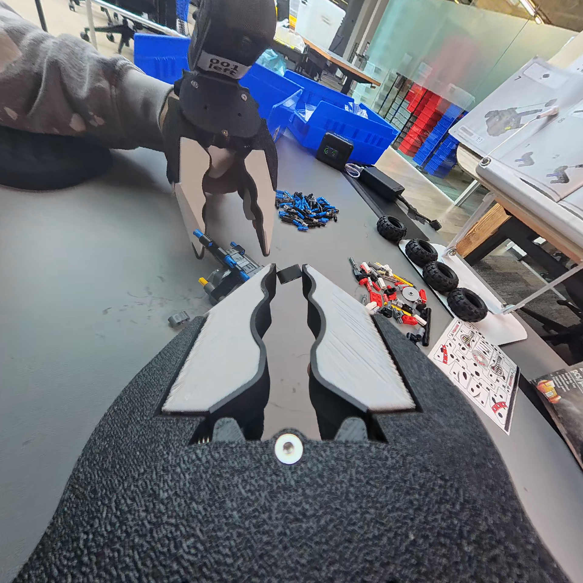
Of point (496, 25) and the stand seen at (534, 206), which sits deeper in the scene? Comparing point (496, 25) with the stand seen at (534, 206), the object at greater depth is point (496, 25).
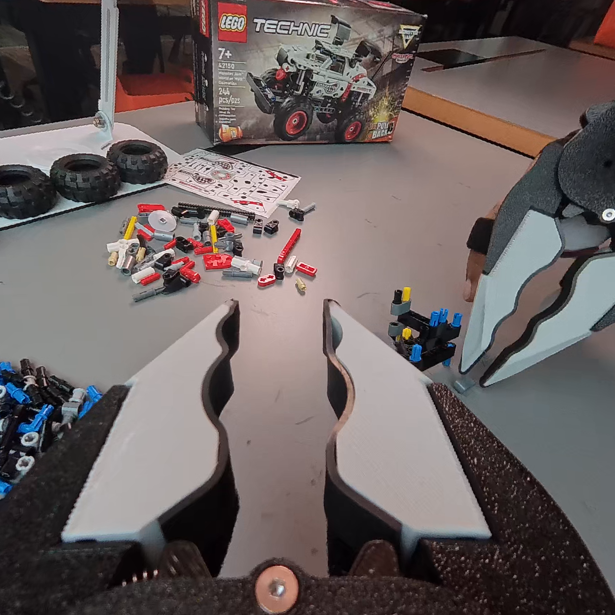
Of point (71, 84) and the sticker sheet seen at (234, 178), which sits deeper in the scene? Comparing point (71, 84) with the sticker sheet seen at (234, 178), the object at greater depth is point (71, 84).
